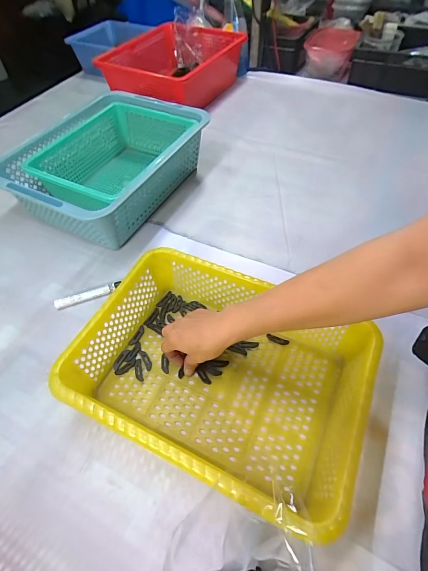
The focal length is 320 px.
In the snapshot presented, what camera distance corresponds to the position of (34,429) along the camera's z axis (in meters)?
0.43

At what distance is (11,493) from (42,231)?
466mm

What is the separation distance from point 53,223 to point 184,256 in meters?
0.34

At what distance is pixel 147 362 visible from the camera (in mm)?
478

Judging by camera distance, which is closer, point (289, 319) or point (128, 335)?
point (289, 319)

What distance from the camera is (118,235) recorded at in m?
0.60

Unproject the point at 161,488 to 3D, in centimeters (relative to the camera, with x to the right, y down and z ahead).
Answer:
(-6.3, 24.5, 38.2)

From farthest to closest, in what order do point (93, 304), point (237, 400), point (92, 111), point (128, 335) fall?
point (92, 111) → point (93, 304) → point (128, 335) → point (237, 400)

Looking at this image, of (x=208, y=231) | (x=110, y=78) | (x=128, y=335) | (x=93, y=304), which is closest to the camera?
(x=128, y=335)

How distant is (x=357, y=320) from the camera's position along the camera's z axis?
1.092ft

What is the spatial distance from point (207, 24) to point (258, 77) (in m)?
0.23

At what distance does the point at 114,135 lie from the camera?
2.574ft

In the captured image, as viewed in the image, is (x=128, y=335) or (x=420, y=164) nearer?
(x=128, y=335)

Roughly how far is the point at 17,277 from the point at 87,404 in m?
0.35

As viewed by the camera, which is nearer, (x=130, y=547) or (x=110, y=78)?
(x=130, y=547)

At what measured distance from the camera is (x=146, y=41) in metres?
1.04

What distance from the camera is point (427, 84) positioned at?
0.94 meters

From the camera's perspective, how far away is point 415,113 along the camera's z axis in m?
0.93

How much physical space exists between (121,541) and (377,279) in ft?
1.30

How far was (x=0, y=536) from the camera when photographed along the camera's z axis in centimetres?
36.5

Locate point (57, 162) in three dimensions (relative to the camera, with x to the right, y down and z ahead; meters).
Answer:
(-0.332, -0.260, 0.673)

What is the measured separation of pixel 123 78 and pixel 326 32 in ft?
2.50

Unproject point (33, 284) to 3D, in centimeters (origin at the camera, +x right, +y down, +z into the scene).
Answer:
(-32.9, -0.1, 57.8)
